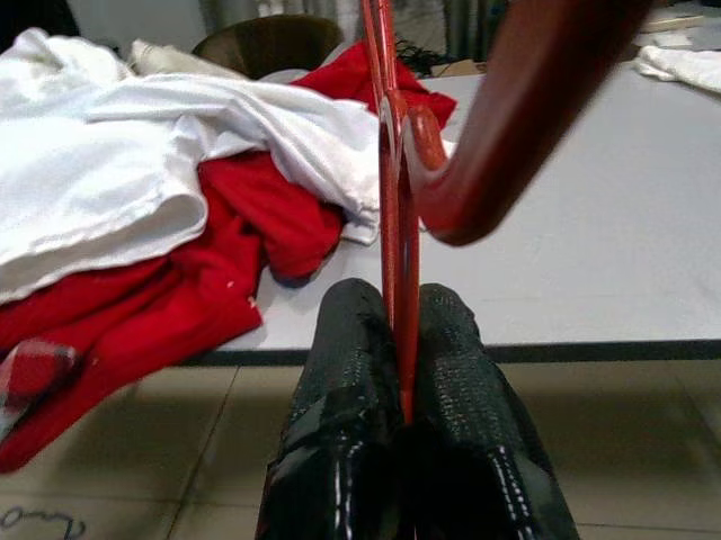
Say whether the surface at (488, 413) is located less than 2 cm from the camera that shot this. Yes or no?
no

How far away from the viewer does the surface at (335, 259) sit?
about 34 cm

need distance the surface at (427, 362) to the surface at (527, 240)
about 31 cm

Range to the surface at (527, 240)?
about 35 cm

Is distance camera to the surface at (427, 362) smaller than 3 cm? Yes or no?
no

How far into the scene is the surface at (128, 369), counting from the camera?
about 28 cm

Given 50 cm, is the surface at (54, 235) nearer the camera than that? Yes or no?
yes

